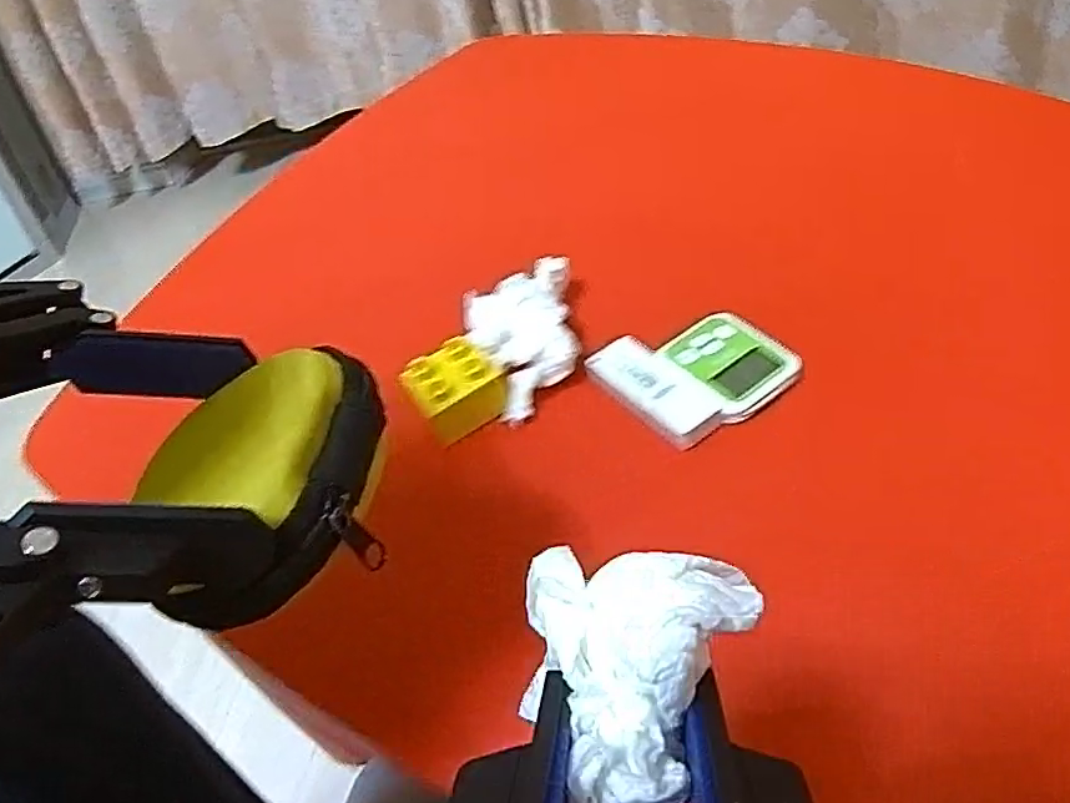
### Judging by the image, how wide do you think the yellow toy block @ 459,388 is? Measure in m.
About 0.033 m.

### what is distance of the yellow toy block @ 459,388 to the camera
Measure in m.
About 0.285 m.

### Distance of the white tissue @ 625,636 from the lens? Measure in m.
About 0.111 m.

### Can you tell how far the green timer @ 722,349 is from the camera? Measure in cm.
About 29.5 cm.

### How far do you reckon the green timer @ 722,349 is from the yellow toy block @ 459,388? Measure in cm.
About 10.3 cm.

